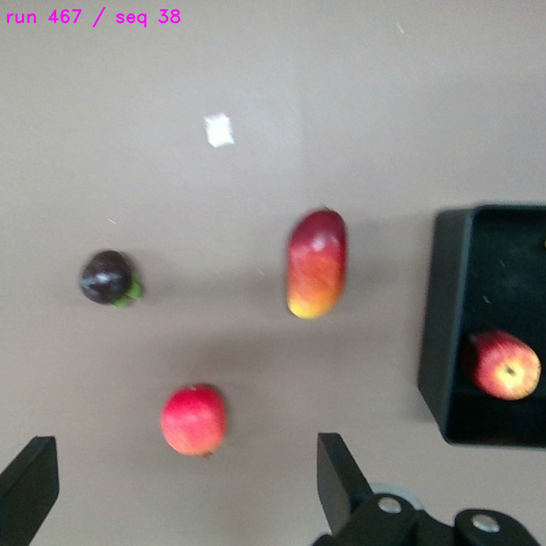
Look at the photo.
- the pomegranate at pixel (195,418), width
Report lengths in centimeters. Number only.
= 7.9
